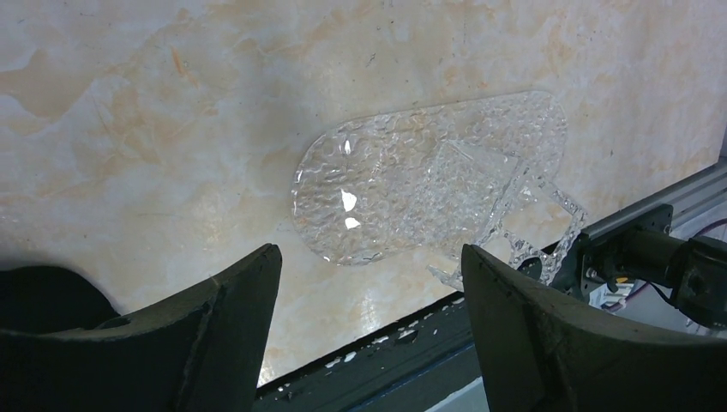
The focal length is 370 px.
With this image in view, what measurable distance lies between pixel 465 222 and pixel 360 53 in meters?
0.181

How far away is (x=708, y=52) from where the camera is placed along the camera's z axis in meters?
0.473

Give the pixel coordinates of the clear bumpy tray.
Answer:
(428, 184)

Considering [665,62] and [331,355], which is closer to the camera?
[331,355]

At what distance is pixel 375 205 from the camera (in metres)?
0.299

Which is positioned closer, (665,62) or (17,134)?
(17,134)

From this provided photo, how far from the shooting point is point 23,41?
0.585 feet

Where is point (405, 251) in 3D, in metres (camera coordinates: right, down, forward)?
(0.031, 0.040, 0.328)

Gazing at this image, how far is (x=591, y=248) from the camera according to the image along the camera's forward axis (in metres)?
0.456

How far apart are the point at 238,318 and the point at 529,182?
13.64 inches

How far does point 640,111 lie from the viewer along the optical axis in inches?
17.34

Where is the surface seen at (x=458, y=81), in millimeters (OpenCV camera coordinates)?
(73, -103, 304)

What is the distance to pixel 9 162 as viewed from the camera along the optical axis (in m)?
0.188

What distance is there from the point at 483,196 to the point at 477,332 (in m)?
0.243

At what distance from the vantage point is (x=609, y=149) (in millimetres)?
432

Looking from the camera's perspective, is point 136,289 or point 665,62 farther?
point 665,62

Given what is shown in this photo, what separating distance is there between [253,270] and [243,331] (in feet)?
0.059

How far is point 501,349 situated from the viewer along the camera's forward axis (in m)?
0.103
